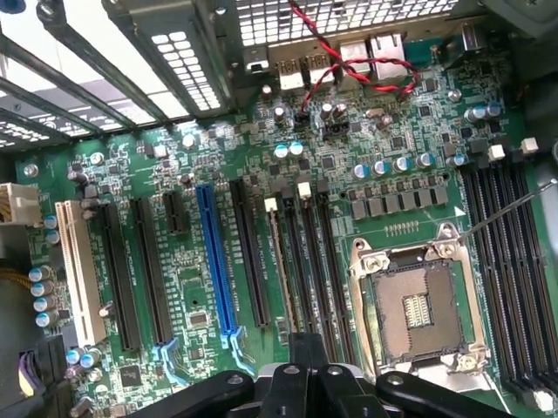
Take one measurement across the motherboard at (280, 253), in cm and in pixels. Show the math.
Physical size ≈ 31.8 cm
Opposite edges: (33, 285), (543, 220)
Size in the image = √((543 - 33)² + (285 - 220)²) = 514 px
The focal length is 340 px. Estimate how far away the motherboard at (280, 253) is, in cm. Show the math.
Distance from the camera = focal length × physical size / size in the image = 340 × 31.8 / 514 = 21.0 cm
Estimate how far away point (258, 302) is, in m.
0.203
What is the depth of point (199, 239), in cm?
21.5
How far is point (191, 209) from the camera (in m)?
0.215
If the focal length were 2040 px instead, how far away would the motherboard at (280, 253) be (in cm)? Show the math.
Distance from the camera = focal length × physical size / size in the image = 2040 × 31.8 / 514 = 126.2 cm
